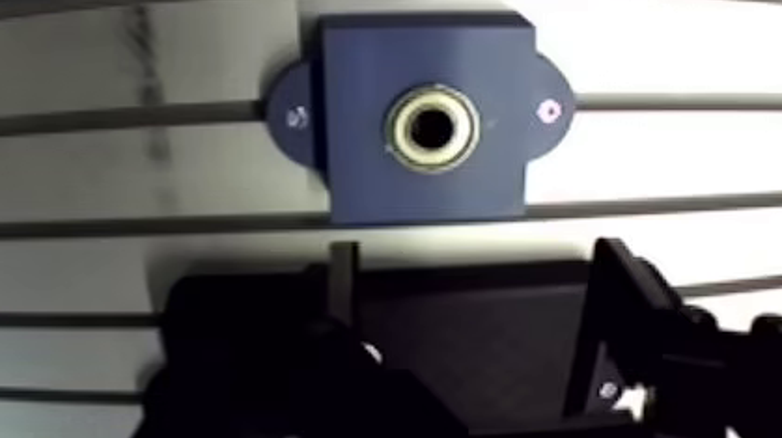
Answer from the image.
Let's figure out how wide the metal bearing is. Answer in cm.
3.3 cm
